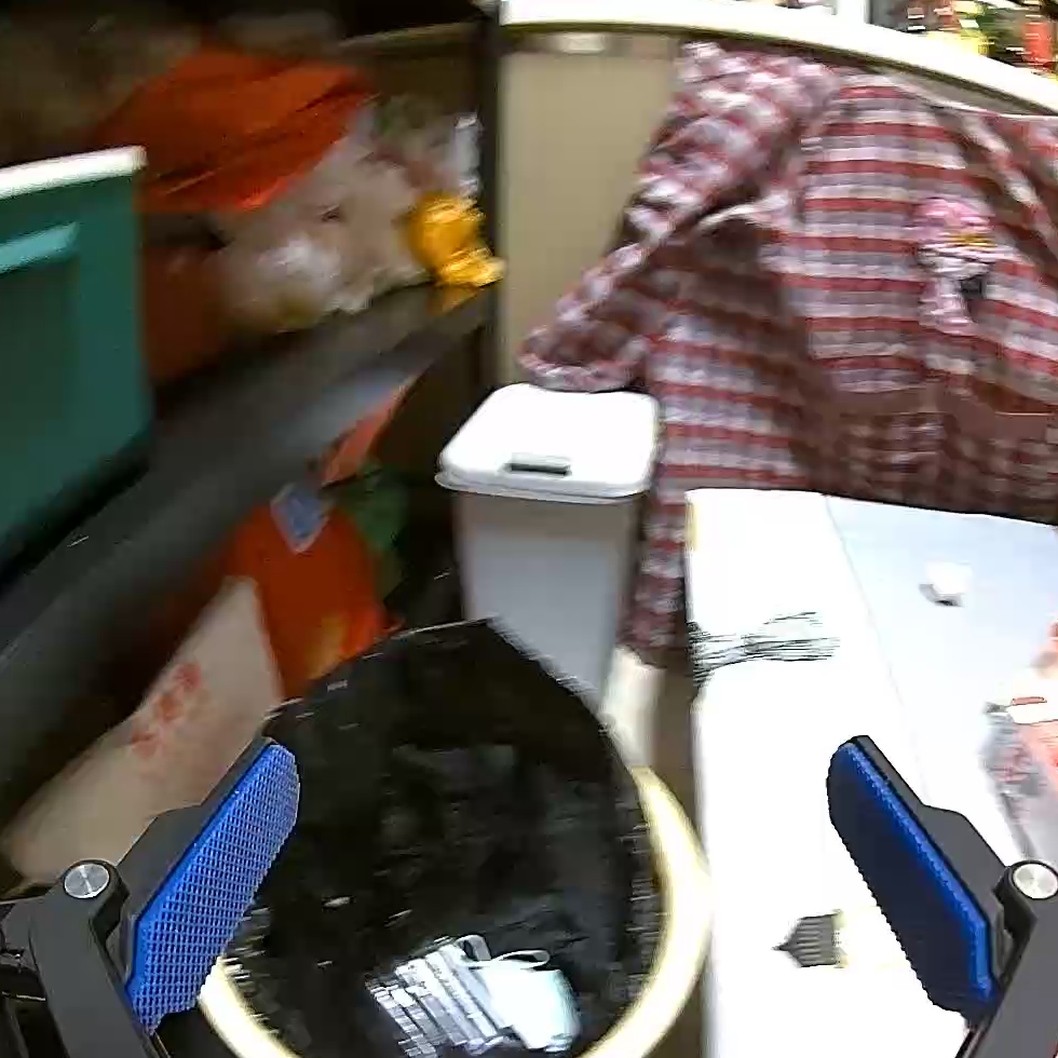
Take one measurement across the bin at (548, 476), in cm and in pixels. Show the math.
True span ≈ 17.7 cm
Opposite edges: (454, 513), (630, 551)
Span in the image = sqrt((630 - 454)^2 + (551 - 513)^2) = 180 px
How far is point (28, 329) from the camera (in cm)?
19.3
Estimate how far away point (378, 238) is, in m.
0.644
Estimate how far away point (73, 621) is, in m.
0.211
